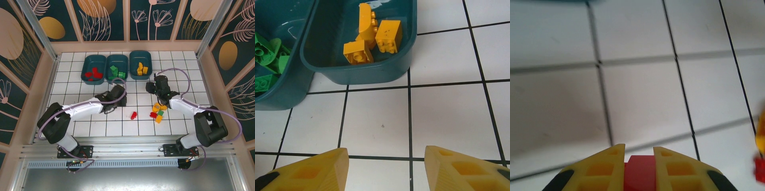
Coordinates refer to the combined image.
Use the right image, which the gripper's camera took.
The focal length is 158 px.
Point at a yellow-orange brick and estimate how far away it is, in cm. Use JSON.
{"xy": [761, 131], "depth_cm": 21.7}
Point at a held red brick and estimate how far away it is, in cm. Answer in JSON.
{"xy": [638, 175], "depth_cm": 6.2}
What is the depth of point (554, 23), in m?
0.172
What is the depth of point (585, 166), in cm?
6.7
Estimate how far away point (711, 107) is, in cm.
20.9
